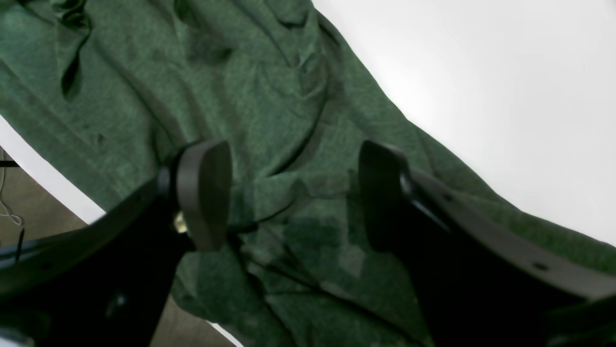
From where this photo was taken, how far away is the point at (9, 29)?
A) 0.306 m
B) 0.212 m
B)
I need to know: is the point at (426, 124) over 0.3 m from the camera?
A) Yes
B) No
B)
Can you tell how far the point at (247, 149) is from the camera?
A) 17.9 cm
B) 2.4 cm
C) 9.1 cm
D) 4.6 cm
A)
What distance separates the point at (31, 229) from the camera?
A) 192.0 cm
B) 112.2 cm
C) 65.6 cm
B)
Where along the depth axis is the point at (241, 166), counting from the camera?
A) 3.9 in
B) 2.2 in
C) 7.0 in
C)
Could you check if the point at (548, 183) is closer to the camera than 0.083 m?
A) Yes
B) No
B)
